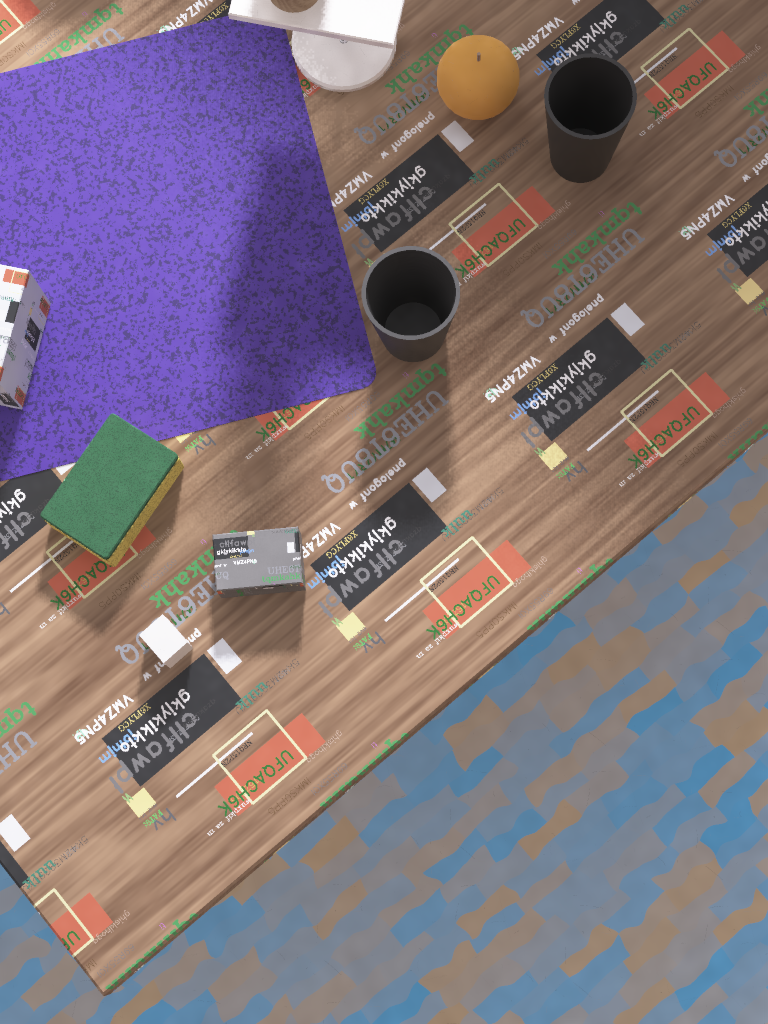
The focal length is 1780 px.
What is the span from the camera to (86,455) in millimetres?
1285

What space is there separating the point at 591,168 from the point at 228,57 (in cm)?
29.9

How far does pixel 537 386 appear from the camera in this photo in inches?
52.03

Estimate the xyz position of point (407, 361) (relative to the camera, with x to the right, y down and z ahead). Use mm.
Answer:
(18, -112, 1328)

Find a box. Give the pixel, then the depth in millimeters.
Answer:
(259, 562), 1268 millimeters

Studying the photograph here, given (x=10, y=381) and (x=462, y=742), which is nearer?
(x=10, y=381)

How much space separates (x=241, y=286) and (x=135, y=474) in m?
0.173

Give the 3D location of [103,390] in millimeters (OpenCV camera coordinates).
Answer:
(-210, -91, 1332)

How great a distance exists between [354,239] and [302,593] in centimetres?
27.5

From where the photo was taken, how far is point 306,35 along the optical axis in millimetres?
1379

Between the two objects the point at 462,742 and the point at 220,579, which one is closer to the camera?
the point at 220,579

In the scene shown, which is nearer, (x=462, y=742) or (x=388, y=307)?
(x=388, y=307)

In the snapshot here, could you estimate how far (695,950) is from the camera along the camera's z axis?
1844 mm

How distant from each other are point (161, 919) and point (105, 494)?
30.3 centimetres

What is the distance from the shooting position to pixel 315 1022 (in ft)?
6.043

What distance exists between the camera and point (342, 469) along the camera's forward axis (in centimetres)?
131.3

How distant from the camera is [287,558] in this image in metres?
1.267

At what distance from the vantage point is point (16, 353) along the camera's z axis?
1288 mm

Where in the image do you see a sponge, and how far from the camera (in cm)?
(112,490), 127.9 cm
